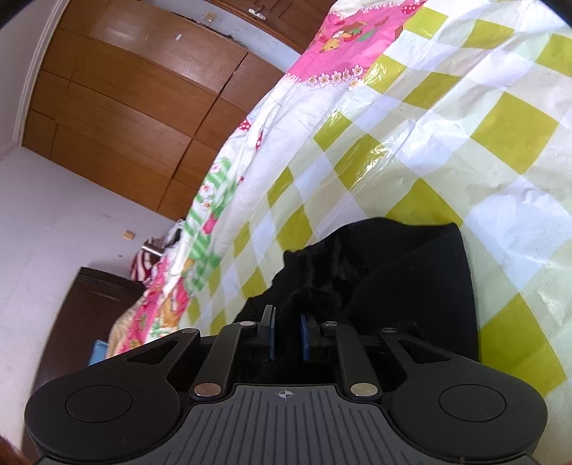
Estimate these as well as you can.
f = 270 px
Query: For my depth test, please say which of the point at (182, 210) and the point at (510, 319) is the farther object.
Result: point at (182, 210)
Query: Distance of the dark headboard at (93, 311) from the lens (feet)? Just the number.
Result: 4.1
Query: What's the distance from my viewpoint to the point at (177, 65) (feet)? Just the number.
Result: 5.1
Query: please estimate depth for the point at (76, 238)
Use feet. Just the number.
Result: 5.1
